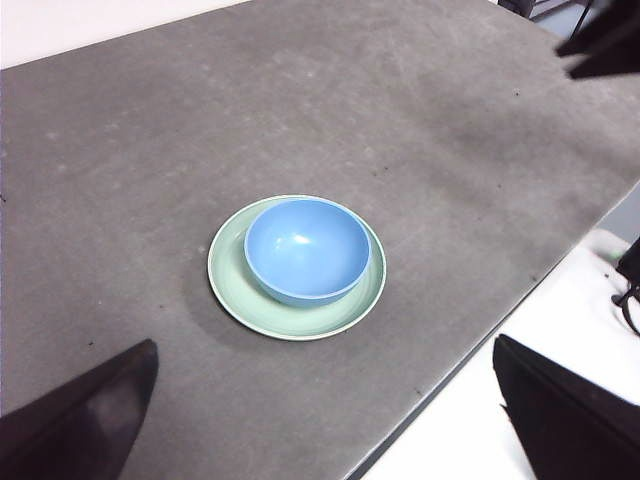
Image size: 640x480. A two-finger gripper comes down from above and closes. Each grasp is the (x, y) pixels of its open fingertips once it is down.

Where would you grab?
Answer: [[313, 269], [343, 319]]

